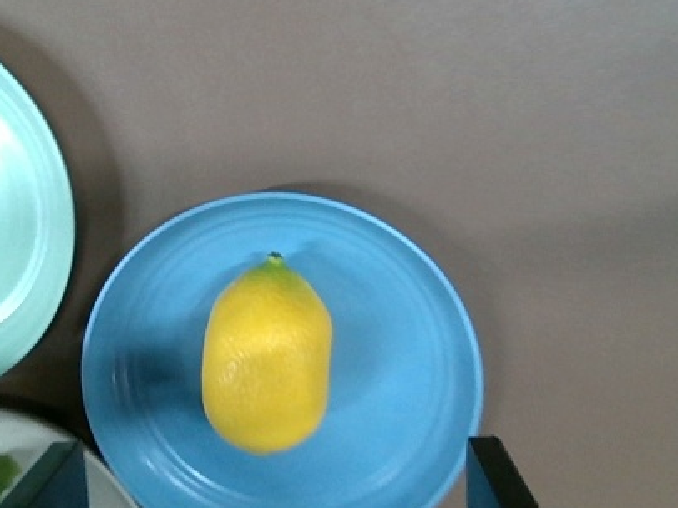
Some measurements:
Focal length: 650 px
- Roughly how long would you say the lemon at (x=268, y=350) is in inches?
- 3.6 in
- Give me the width of the lemon at (x=268, y=350), please. Use inches.
- 2.2 in
- nearer the camera? the lemon at (x=268, y=350) or the blue plate at (x=329, y=500)
- the lemon
